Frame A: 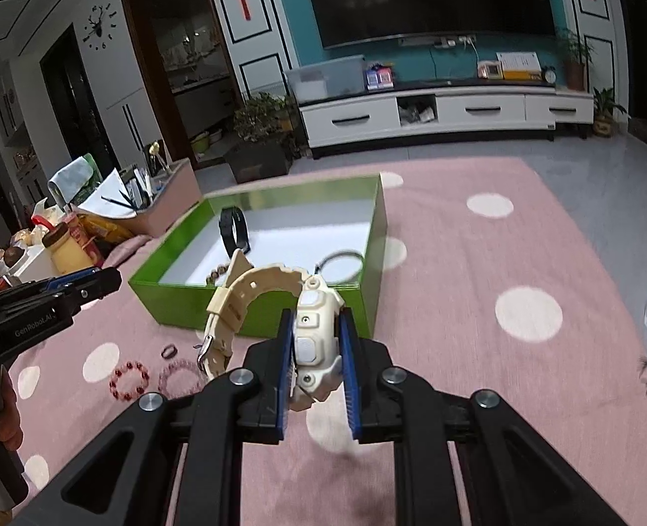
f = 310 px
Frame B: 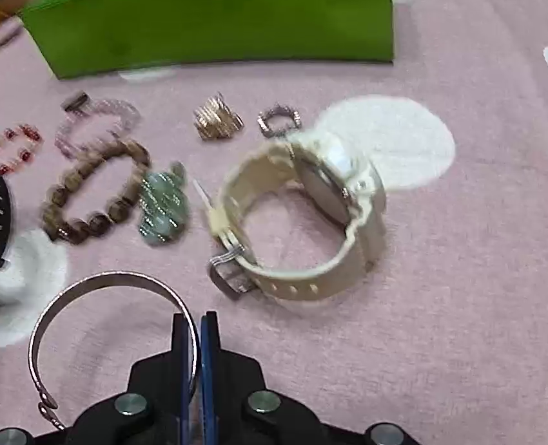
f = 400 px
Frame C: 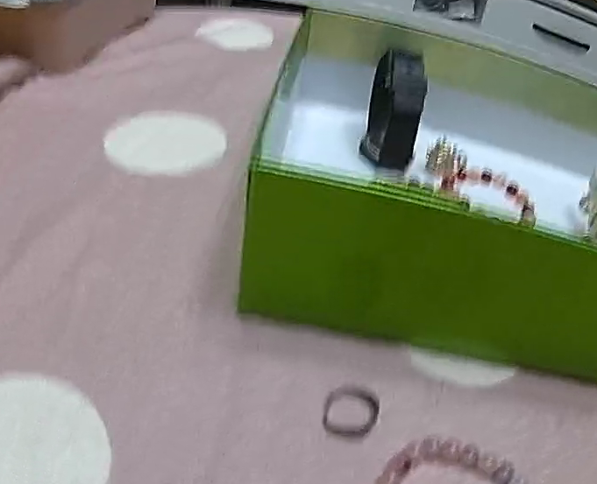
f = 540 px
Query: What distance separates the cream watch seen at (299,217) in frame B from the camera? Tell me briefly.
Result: Approximately 0.6 feet.
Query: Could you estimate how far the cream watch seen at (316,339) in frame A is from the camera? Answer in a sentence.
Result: Its depth is about 0.3 feet.
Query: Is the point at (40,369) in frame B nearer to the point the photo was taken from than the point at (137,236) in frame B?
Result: Yes
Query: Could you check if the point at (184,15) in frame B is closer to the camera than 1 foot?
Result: Yes
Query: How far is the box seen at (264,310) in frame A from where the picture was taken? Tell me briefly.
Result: Somewhere near 0.9 feet.
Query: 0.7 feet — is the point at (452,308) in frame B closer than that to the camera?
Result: Yes
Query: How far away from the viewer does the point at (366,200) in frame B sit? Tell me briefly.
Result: 0.4 feet from the camera.
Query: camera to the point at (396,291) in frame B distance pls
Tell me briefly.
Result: Approximately 0.5 feet.
